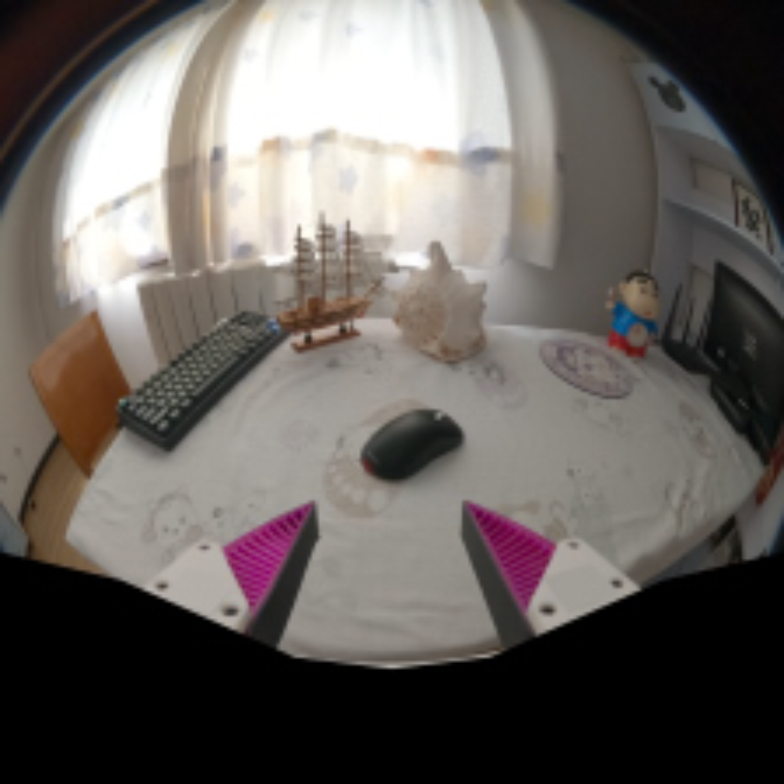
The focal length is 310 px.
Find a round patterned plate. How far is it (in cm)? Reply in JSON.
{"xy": [589, 369], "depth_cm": 52.9}
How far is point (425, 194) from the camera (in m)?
0.635
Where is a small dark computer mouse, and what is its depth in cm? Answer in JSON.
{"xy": [411, 442], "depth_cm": 32.8}
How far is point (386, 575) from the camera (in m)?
0.225
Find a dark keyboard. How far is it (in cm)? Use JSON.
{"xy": [180, 393], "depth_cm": 35.0}
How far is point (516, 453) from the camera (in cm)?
35.0
